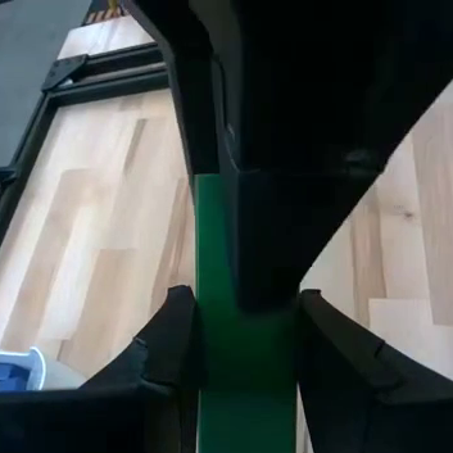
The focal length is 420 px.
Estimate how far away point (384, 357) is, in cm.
6.9
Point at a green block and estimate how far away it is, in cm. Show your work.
Position in the image: (248, 404)
Edge pixels: (202, 318), (294, 317)
Size in pixels = sqrt((294 - 202)^2 + (318 - 317)^2) = 92 px
True size: about 2.1 cm
Depth = focal length * true size / size in pixels = 420 * 2.1 / 92 = 9.6 cm
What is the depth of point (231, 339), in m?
0.09
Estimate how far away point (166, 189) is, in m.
0.45
